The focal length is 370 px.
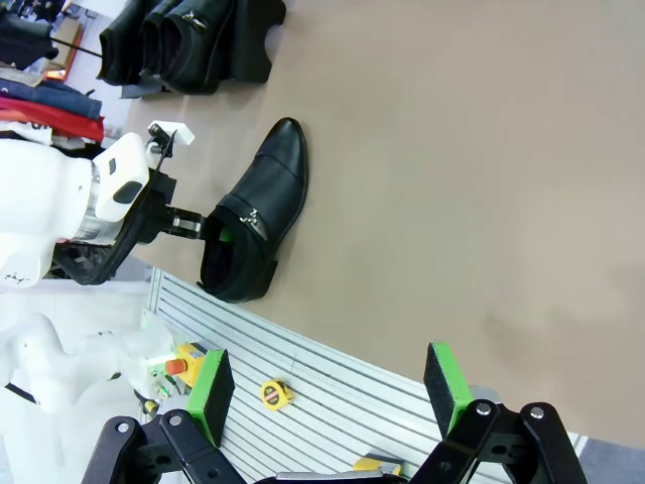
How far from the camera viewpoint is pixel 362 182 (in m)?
0.464

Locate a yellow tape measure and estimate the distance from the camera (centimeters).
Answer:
(274, 393), 67.2 centimeters

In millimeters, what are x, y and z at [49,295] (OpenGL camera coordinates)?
(-1345, -234, -1445)

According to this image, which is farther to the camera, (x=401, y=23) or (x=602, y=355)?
(x=401, y=23)

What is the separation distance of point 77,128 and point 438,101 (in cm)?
160.5

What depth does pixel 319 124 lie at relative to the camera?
50.4cm

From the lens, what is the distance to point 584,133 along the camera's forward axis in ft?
1.036

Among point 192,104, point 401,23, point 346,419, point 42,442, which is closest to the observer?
point 401,23

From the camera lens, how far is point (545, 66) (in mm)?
336

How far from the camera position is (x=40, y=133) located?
118.3 centimetres

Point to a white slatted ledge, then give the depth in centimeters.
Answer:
(333,362), 63.1 centimeters

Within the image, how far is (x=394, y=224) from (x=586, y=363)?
11.00 inches

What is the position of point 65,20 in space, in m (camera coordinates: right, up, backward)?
(-4.375, 3.866, -4.207)

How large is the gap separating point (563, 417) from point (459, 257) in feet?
0.737

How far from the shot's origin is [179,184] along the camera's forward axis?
676 millimetres

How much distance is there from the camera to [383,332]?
43.7cm

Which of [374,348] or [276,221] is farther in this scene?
[276,221]

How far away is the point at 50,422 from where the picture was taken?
141.8cm

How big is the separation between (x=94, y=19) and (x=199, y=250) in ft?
19.575
